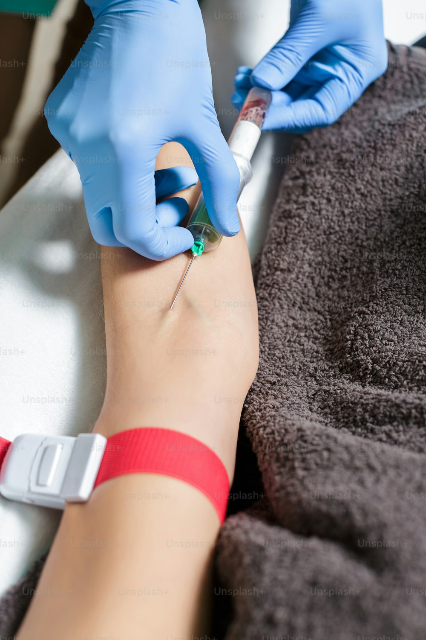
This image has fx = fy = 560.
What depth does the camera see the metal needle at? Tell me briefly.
0.324 meters from the camera.

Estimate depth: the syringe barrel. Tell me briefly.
Somewhere near 0.338 meters.

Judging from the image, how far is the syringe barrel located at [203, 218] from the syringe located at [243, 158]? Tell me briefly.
About 0.051 meters.

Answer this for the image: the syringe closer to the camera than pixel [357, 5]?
yes

